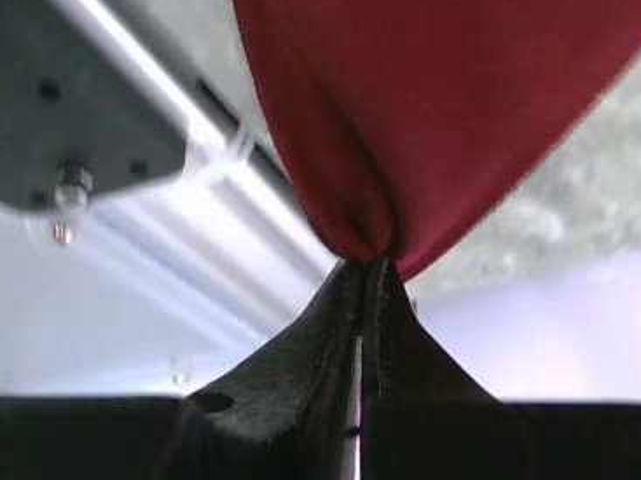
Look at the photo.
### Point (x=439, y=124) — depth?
It's 18.0 centimetres away.

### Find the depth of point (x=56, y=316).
The depth is 36.2 centimetres.

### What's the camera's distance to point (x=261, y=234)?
28.5 centimetres from the camera.

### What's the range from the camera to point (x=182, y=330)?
Depth: 37.4 centimetres.

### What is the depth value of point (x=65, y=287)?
That's 33.0 centimetres.

